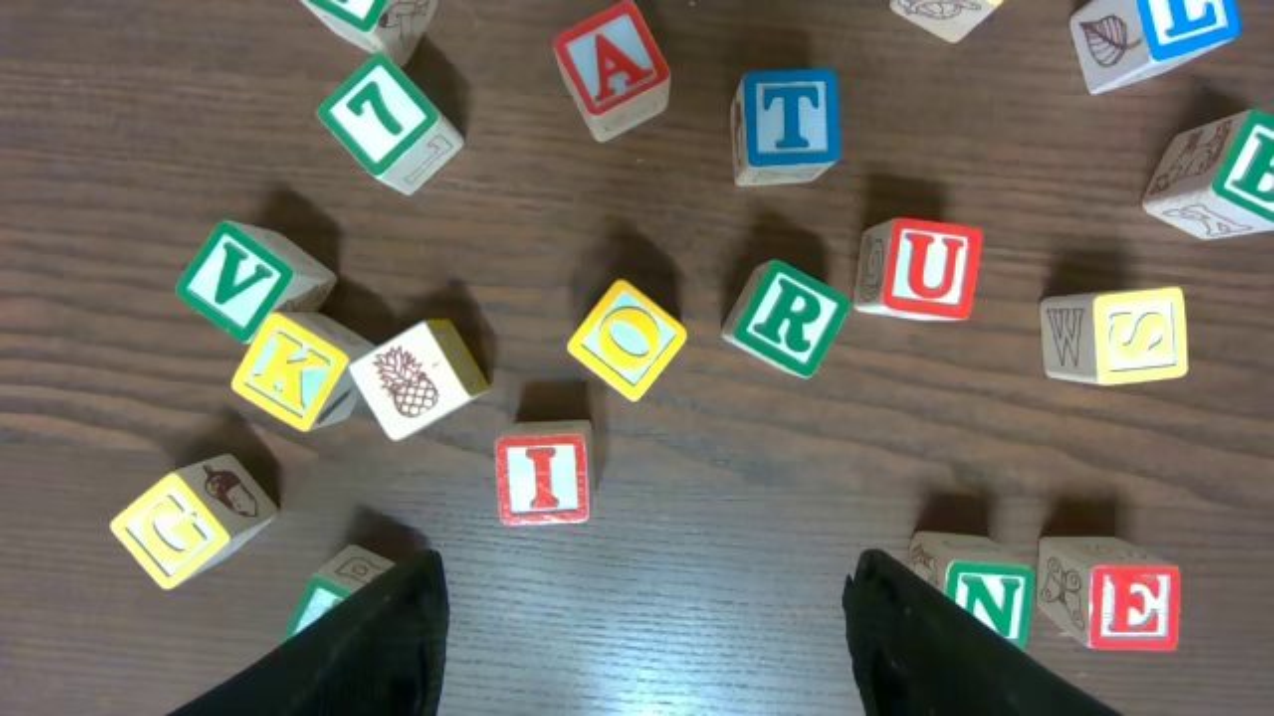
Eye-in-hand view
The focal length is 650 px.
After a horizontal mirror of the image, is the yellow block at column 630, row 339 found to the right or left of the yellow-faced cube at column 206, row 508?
Left.
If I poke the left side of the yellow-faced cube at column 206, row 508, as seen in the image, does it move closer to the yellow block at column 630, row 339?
Yes.
